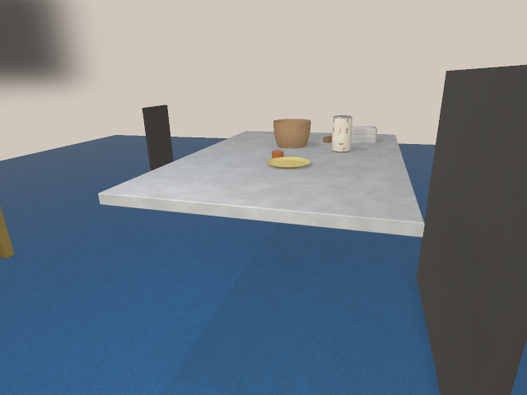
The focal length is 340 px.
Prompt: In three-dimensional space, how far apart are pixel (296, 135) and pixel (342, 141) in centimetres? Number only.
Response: 18

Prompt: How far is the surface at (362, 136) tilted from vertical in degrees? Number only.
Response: 0

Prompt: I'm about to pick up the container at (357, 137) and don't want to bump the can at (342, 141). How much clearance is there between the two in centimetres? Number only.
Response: 14

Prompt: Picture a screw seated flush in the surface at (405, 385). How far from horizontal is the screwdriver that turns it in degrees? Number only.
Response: 90

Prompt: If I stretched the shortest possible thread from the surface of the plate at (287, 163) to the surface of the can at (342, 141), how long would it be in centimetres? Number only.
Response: 18

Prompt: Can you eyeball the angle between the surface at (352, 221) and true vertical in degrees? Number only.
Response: 1

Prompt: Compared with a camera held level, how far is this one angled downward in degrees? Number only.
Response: 19

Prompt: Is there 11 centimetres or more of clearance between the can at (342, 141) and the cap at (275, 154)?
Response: Yep

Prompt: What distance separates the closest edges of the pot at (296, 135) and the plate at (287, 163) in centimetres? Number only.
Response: 18

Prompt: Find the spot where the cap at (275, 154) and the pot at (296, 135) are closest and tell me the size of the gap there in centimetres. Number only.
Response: 14

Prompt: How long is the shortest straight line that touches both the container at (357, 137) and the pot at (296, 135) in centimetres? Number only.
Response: 17

